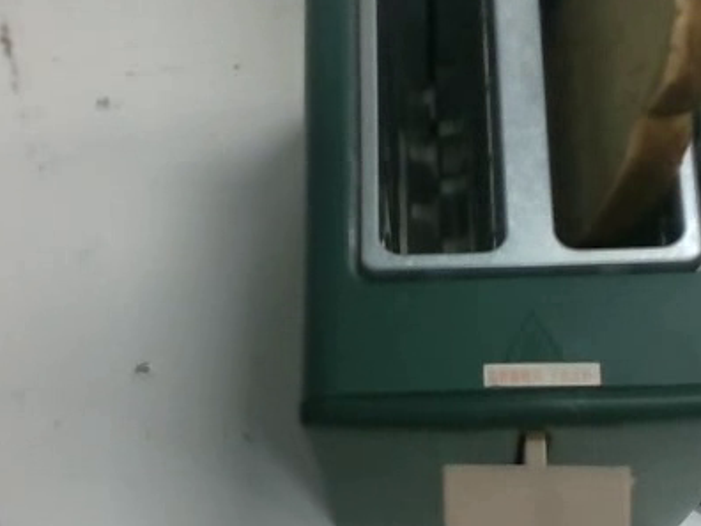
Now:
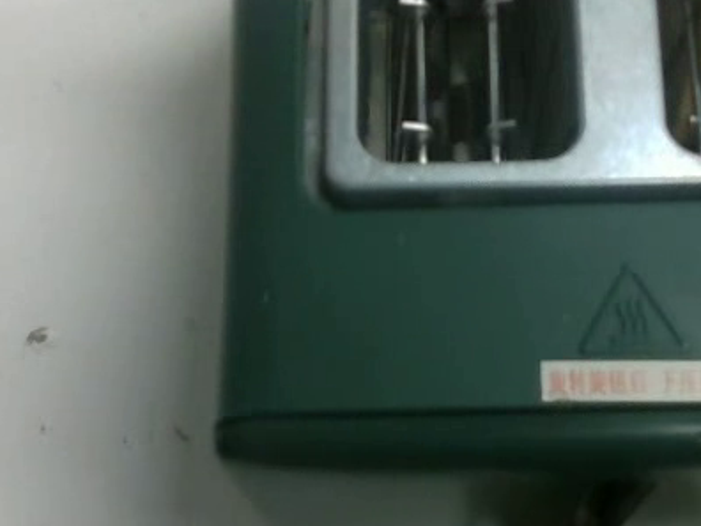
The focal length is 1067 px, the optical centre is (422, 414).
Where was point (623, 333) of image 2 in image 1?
[530, 349]
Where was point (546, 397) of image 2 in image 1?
[486, 384]
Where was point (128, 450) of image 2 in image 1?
[208, 448]
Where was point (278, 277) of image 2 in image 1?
[336, 319]
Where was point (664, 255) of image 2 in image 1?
[552, 305]
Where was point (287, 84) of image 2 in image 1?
[339, 210]
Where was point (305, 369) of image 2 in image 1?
[351, 370]
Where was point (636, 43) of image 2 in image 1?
[537, 185]
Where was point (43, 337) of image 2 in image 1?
[146, 369]
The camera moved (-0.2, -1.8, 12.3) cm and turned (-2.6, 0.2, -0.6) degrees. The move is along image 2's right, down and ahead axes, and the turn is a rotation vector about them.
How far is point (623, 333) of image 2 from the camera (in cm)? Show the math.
In image 1: (530, 349)
Lens distortion: small
With the camera's turn undone = (530, 349) rotated by (2.6, -0.2, 0.6) degrees = (528, 301)
Parallax in x = 528 − 623 = -95 px
Pixels from centre = 528 − 422 = 106 px
Depth = (focal length × move right − pixels from centre × move ahead) ÷ parallax = (1067 × (-0.2) − 106 × 12.3) ÷ (-95) = (-213.4 − 1303.8) ÷ (-95) = -1517.2 ÷ (-95) = 16.0 cm
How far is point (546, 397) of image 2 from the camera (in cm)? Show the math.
In image 1: (486, 384)
Lens distortion: small
With the camera's turn undone = (486, 384) rotated by (2.6, -0.2, 0.6) degrees = (483, 336)
Parallax in x = 483 − 546 = -63 px
Pixels from centre = 483 − 422 = 61 px
Depth = (focal length × move right − pixels from centre × move ahead) ÷ parallax = (1067 × (-0.2) − 61 × 12.3) ÷ (-63) = (-213.4 − 750.3) ÷ (-63) = -963.7 ÷ (-63) = 15.3 cm
